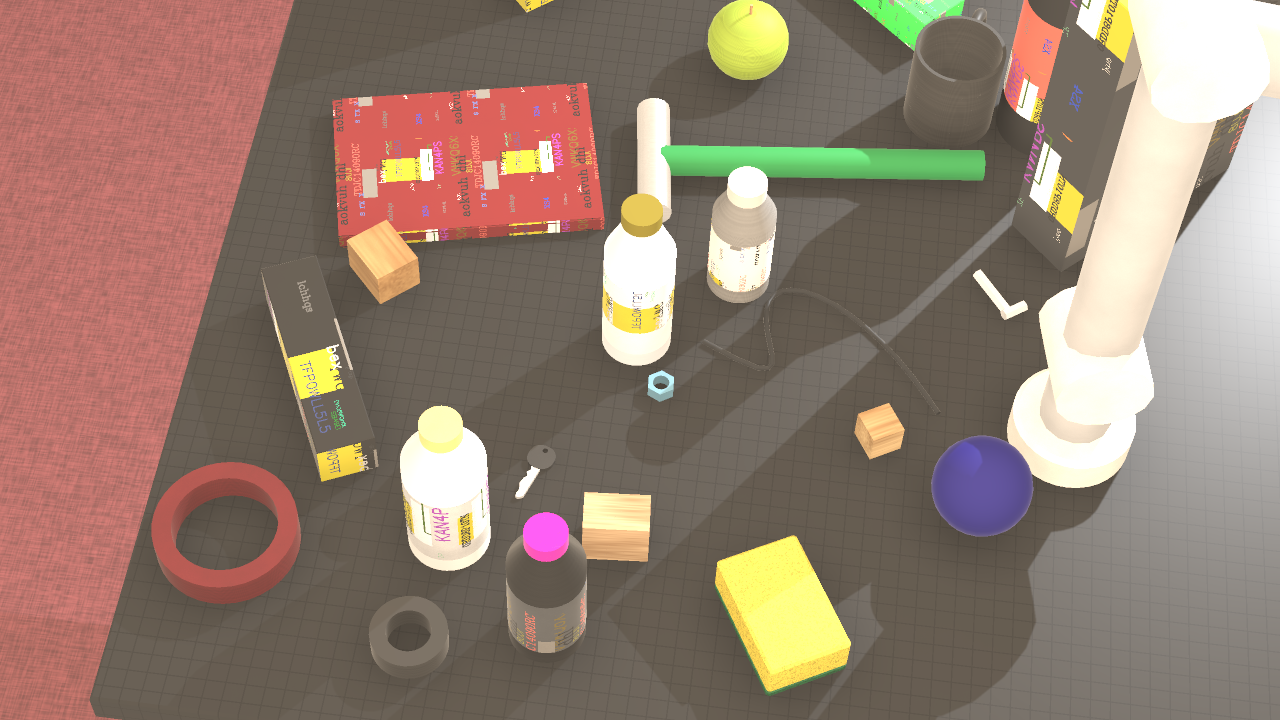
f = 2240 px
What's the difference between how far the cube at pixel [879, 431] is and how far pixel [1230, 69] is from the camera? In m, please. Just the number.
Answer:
0.36
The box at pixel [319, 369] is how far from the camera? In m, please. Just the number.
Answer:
1.65
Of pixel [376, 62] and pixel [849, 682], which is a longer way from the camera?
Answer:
pixel [376, 62]
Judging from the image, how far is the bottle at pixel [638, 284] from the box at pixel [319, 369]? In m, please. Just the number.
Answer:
0.25
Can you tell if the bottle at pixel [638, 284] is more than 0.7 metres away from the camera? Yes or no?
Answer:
Yes.
